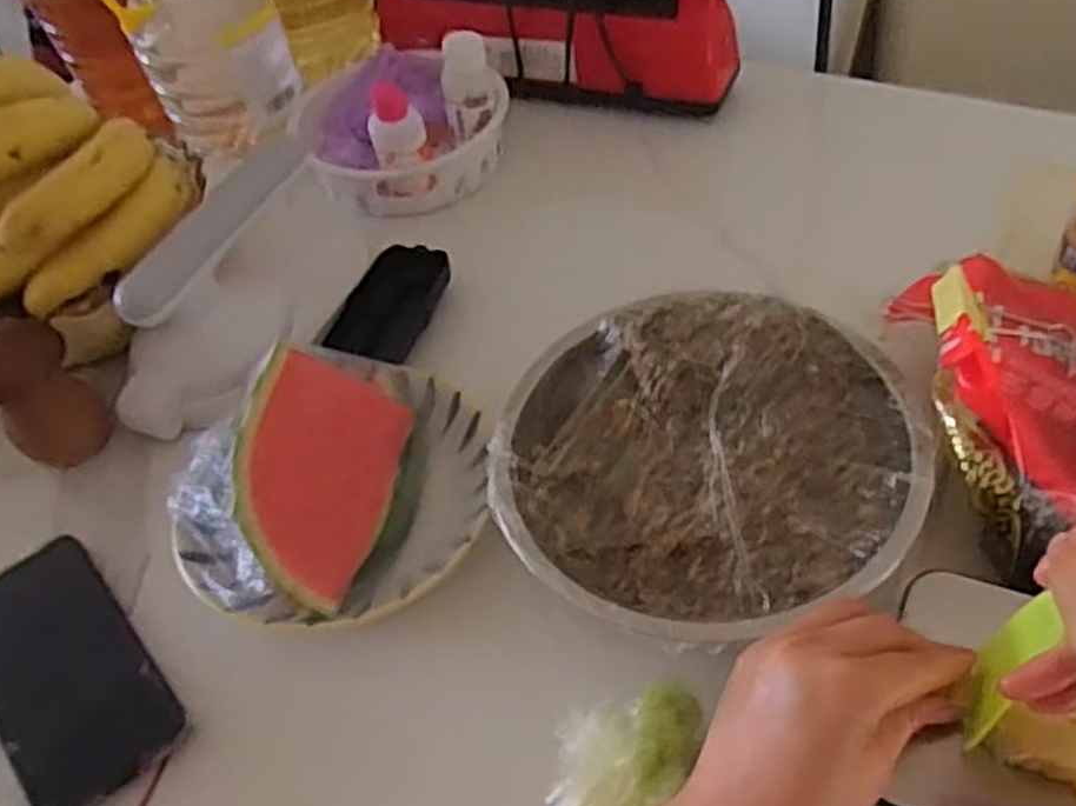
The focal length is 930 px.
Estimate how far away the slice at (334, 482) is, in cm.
50.3
